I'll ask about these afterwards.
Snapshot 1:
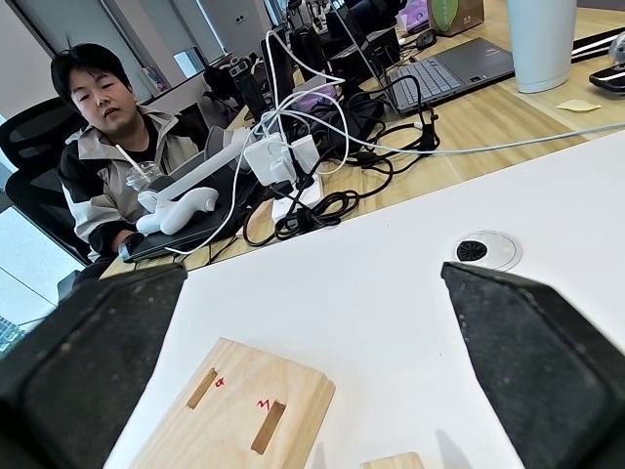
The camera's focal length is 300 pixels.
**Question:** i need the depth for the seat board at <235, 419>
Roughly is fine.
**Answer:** about 233 mm

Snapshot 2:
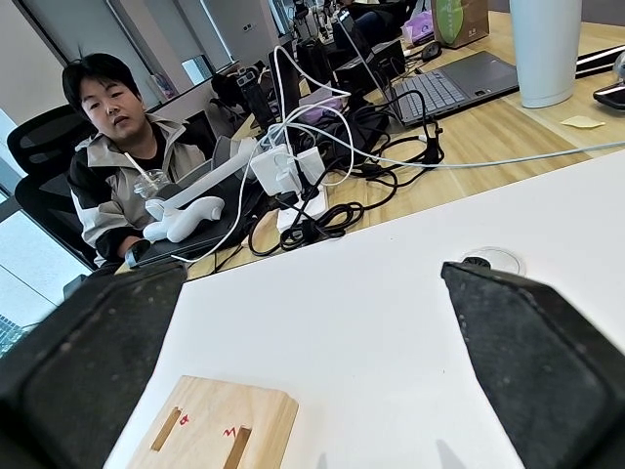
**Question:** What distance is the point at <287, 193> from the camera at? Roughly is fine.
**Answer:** about 534 mm

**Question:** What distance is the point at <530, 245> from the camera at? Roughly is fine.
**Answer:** about 290 mm

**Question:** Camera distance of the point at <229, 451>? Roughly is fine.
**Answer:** about 233 mm

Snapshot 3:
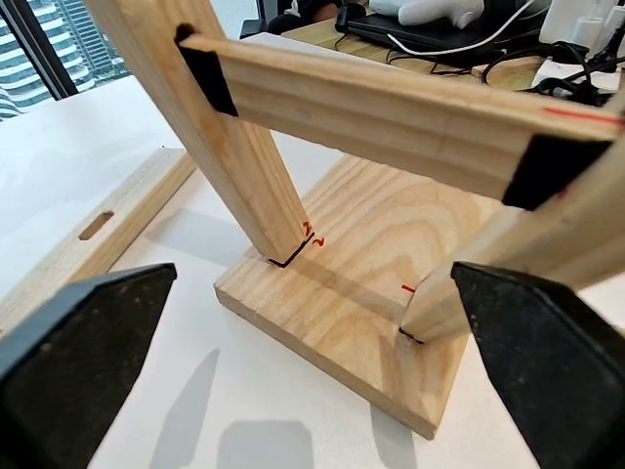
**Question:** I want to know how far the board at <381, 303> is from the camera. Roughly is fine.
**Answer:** about 164 mm

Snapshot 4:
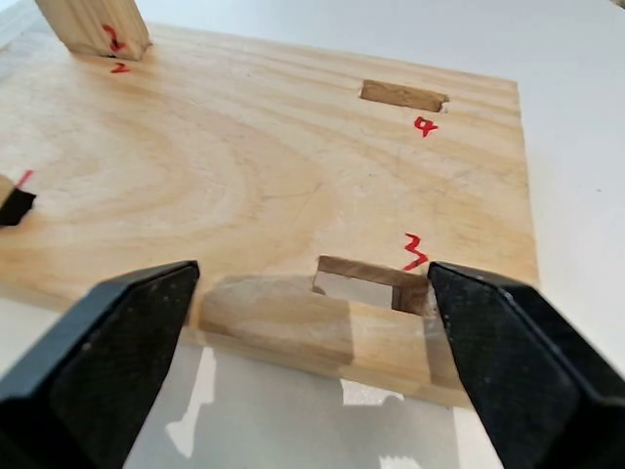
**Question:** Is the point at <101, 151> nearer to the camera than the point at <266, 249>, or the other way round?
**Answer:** the point at <266, 249>

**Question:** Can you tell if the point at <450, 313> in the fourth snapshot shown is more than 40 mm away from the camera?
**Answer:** yes

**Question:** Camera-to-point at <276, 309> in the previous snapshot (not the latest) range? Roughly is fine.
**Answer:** about 167 mm

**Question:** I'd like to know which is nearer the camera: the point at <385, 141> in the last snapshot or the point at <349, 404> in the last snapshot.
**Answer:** the point at <349, 404> in the last snapshot

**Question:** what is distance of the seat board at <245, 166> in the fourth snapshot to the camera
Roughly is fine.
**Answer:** about 127 mm

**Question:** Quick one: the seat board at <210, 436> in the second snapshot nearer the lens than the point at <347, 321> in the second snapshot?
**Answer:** yes

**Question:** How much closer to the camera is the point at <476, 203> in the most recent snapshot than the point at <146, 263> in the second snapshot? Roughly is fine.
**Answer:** 527 mm

